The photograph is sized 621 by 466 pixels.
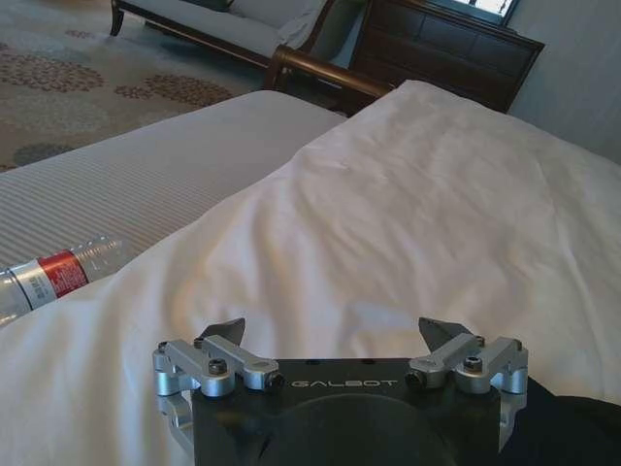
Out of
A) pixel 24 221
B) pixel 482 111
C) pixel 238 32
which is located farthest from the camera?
pixel 238 32

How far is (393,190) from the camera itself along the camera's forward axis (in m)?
0.53

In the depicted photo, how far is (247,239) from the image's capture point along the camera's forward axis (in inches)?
13.84

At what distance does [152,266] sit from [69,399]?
0.12 meters

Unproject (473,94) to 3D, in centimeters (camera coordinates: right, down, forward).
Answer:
(108.8, -96.6, 256.3)

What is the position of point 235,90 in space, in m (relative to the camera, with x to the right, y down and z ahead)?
(-0.536, -1.032, 2.674)

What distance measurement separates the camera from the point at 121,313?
24.3cm

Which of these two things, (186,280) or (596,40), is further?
(596,40)

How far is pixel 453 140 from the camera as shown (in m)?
0.84

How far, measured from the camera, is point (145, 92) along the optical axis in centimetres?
221.2

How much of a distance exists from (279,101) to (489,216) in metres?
0.96

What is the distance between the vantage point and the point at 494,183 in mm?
672

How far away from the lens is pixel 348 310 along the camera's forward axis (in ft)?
1.06

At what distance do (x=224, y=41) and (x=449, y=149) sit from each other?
95.89 inches

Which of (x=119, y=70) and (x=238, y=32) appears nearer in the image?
(x=119, y=70)

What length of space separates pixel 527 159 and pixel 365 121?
36.4cm

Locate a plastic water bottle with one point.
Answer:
(53, 277)

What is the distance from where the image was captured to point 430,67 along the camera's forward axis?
2576 millimetres
